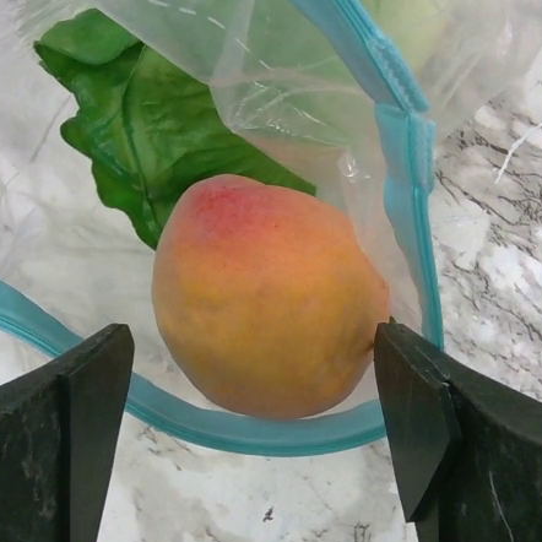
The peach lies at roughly 0.132 m from the camera.
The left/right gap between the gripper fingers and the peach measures 0.004 m right.
